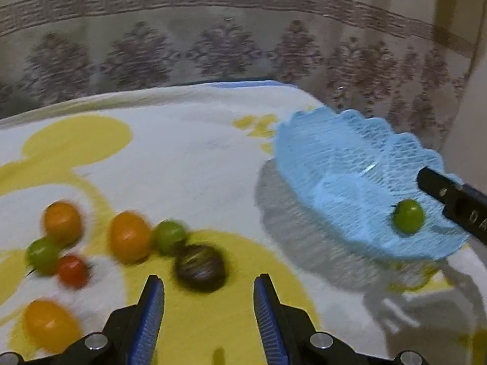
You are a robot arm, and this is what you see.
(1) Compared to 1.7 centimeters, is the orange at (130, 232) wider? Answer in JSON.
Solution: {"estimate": true}
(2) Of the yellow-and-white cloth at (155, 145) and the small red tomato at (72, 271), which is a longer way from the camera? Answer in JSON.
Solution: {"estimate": "yellow-and-white cloth"}
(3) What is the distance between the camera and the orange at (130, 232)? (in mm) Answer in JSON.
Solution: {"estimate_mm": 231}
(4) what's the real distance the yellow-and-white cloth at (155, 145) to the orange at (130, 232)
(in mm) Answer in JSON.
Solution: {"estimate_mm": 155}
